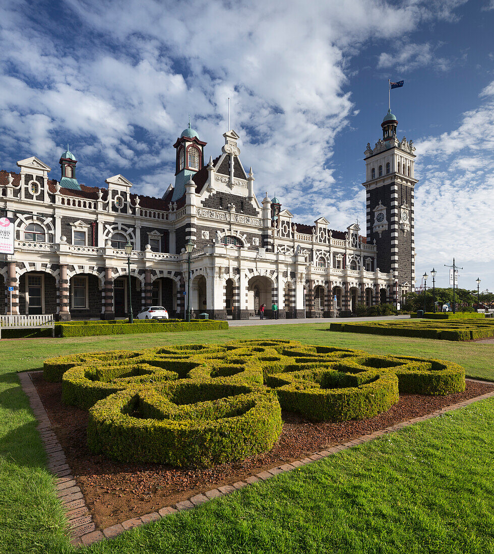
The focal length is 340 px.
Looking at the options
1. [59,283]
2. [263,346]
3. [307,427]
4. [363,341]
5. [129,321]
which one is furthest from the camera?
[59,283]

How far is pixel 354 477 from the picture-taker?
377cm

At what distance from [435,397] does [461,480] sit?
3.76m

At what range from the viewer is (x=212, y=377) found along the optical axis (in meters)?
6.71

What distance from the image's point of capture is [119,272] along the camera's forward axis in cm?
3422

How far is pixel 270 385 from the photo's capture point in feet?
22.7

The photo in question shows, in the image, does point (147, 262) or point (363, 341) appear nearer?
point (363, 341)

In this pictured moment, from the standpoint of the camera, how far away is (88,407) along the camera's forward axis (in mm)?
5984

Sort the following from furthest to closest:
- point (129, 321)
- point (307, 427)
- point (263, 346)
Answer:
1. point (129, 321)
2. point (263, 346)
3. point (307, 427)

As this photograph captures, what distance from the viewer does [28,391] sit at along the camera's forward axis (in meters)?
7.35

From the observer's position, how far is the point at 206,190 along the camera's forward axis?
39.4m

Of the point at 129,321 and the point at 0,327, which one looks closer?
the point at 0,327

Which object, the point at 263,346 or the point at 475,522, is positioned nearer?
the point at 475,522

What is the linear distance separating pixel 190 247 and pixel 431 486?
2183 cm

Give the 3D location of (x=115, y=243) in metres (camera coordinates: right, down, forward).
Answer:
(-14.67, -3.74, 37.81)

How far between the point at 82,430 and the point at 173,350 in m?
4.32

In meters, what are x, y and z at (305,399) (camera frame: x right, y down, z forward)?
(0.98, 2.06, 5.67)

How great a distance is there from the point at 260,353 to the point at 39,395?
503 centimetres

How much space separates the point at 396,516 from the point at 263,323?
25.0m

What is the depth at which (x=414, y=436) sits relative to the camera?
4.91 m

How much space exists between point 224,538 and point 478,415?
5.17 metres

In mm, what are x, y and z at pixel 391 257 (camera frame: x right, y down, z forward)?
(24361, -3262, 56906)

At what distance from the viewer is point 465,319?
92.2 feet
